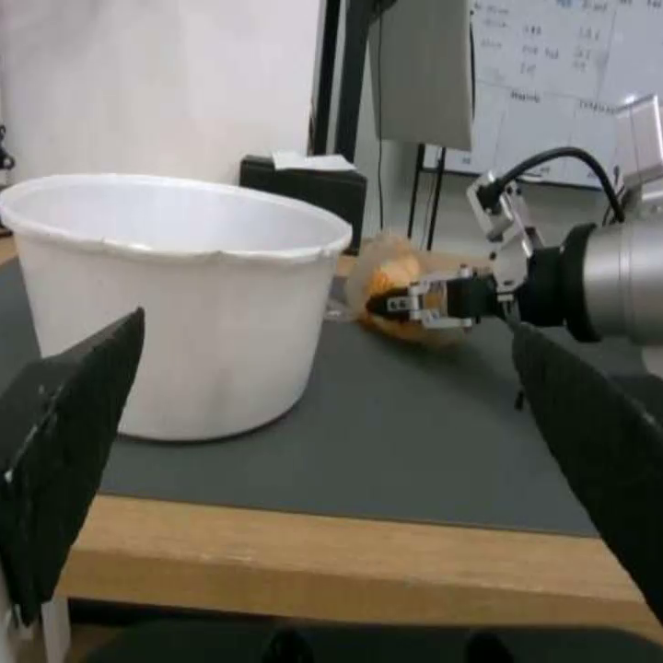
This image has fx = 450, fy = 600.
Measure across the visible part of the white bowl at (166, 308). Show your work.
Physical span ≈ 17.7 cm
Edges: (27, 295), (322, 324)
Apparent span = sqrt((322 - 27)^2 + (324 - 295)^2) = 296 px
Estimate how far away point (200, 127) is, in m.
0.788
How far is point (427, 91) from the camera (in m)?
1.775
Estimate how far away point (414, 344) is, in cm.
43.9
